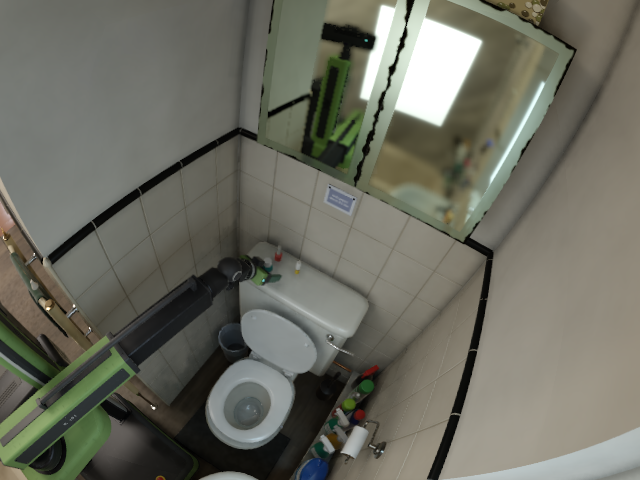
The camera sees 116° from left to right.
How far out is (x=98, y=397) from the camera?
56.3 centimetres

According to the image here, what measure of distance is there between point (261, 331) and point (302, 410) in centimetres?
74.4

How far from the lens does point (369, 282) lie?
1136mm

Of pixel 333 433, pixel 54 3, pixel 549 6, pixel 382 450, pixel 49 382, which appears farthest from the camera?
pixel 333 433

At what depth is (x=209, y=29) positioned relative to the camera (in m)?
0.640

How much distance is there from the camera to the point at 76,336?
742 millimetres

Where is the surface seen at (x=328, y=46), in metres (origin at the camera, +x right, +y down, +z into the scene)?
(0.018, -0.403, 0.577)

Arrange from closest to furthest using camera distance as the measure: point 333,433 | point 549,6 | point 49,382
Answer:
1. point 549,6
2. point 49,382
3. point 333,433

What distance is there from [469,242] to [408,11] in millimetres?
612

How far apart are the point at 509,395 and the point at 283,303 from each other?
85.0 centimetres

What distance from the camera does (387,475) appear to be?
1.922 feet

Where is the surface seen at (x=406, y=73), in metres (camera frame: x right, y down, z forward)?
(0.167, -0.322, 0.540)

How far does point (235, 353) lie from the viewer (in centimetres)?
159.4

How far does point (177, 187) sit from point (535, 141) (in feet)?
3.129

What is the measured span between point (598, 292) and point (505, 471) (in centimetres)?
25.1

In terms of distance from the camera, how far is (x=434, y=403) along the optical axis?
2.054 ft

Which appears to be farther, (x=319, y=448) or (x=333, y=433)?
(x=333, y=433)

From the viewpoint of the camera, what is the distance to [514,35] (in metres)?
0.393

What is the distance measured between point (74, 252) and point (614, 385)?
0.965 m

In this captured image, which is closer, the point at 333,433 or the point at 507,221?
the point at 507,221

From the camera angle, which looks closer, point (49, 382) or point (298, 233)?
point (49, 382)

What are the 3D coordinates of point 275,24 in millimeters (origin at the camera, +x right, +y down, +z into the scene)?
(-99, -481, 591)

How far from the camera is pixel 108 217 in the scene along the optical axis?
650mm
